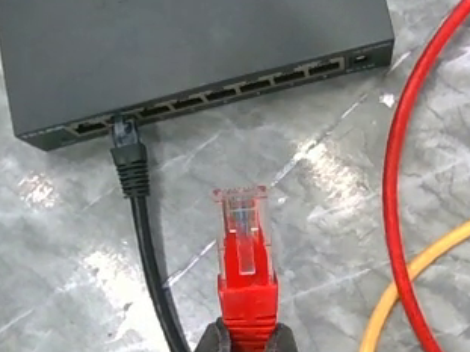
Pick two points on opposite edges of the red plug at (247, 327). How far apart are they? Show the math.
Real size: about 1.1 cm
Endpoints: (228, 329), (275, 326)
Size in the image = sqrt((275 - 228)^2 + (329 - 326)^2) = 47 px
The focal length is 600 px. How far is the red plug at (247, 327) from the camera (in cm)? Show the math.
Depth = focal length * real size / size in the image = 600 * 1.1 / 47 = 14.0 cm
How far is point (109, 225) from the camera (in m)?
0.26
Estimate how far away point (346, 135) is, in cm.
25.1
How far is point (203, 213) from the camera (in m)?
0.26
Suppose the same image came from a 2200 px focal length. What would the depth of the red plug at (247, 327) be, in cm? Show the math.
Depth = focal length * real size / size in the image = 2200 * 1.1 / 47 = 51.5 cm
